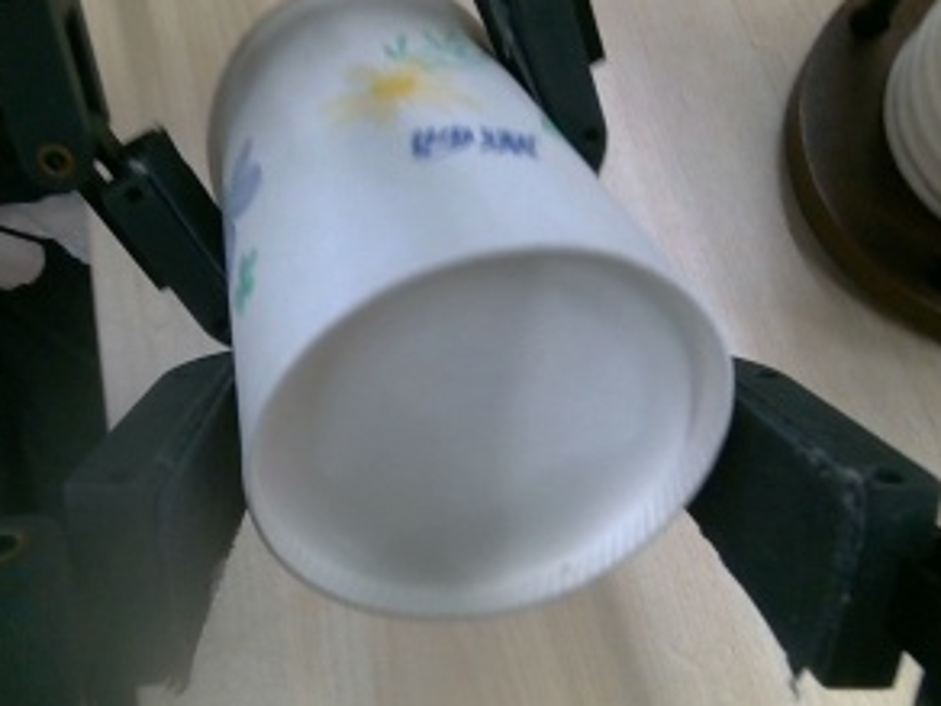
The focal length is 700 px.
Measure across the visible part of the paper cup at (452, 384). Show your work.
Physical size ≈ 9.4 cm
Edge pixels: (221, 95), (601, 571)
Size in the image = sqrt((601 - 221)^2 + (571 - 95)^2) = 609 px
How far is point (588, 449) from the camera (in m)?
0.084
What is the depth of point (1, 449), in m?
0.254
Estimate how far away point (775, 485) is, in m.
0.073
